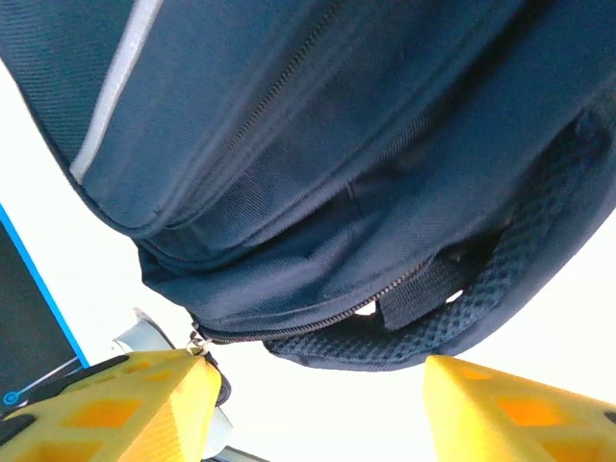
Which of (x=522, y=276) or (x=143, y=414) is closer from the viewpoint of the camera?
(x=143, y=414)

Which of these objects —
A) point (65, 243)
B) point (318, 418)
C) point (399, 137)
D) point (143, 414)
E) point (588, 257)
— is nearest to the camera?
point (143, 414)

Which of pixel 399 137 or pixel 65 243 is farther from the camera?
pixel 65 243

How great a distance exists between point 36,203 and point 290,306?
1.444ft

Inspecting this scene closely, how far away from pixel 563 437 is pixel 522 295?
65 millimetres

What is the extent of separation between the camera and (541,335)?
0.17 metres

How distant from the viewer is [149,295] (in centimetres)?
36.4

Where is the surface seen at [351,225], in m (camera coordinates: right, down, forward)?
(0.014, -0.003, 0.123)

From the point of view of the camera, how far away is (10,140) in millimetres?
411

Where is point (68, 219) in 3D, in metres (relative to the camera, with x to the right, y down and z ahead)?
(-0.261, -0.016, 0.405)

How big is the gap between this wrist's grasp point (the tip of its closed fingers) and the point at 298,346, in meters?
0.07

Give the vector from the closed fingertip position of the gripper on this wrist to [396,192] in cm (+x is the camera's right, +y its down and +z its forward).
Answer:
(2.5, -4.8, 2.2)

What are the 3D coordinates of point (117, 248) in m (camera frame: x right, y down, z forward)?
(-0.186, 0.014, 0.365)

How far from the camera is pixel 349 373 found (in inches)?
9.75

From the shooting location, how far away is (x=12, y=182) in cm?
45.7

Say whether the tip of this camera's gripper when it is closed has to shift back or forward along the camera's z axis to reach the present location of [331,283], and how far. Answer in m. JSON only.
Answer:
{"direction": "forward", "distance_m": 0.034}

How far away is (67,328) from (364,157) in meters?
0.65

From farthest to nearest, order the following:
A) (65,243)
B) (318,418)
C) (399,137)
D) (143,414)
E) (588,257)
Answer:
1. (65,243)
2. (318,418)
3. (588,257)
4. (399,137)
5. (143,414)

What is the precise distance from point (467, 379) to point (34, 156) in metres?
0.46

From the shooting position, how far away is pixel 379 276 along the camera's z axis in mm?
122

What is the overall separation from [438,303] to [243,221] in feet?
0.25

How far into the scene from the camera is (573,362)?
164mm

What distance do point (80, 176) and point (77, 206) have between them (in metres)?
0.24

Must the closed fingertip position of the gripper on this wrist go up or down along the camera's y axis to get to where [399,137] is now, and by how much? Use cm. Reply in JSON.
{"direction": "up", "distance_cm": 6.3}

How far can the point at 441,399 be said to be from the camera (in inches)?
3.13

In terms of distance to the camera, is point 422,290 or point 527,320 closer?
point 422,290

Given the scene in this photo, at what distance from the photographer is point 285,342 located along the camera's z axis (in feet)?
0.54
